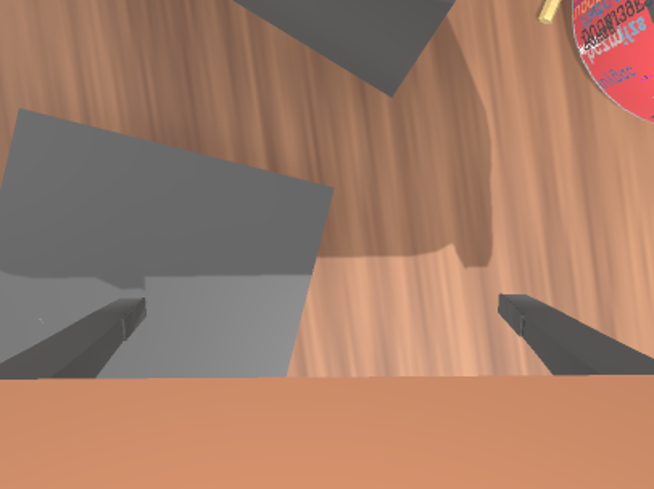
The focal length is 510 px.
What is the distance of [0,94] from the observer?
0.16 m

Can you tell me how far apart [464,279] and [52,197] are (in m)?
0.13

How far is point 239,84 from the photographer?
0.16 metres

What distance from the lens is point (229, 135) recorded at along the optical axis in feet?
0.53

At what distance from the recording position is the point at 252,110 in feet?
0.53

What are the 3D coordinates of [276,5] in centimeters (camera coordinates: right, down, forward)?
(-1.4, -6.6, 13.9)

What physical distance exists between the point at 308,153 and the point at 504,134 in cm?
6.2

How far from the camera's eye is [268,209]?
0.15m

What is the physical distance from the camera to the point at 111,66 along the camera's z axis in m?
0.16

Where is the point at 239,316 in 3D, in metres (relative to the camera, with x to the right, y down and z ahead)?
(-0.027, 0.022, 0.157)

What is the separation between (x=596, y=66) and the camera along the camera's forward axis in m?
0.15

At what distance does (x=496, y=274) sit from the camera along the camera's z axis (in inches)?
6.55

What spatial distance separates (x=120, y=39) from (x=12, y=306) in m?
0.09
